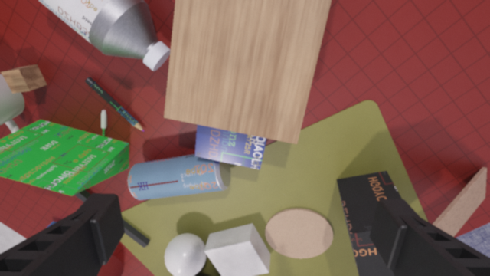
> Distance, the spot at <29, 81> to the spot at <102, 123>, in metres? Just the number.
0.098
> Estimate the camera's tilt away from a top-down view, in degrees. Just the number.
29
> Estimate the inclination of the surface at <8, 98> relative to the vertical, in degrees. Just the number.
5
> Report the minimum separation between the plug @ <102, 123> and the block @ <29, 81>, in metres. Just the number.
0.082
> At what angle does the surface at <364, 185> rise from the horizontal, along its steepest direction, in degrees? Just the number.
90
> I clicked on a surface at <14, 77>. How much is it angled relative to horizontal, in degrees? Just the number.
0
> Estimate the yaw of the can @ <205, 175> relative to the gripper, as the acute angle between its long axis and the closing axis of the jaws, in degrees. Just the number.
16
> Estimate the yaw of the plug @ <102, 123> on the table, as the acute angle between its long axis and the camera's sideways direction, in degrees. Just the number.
75
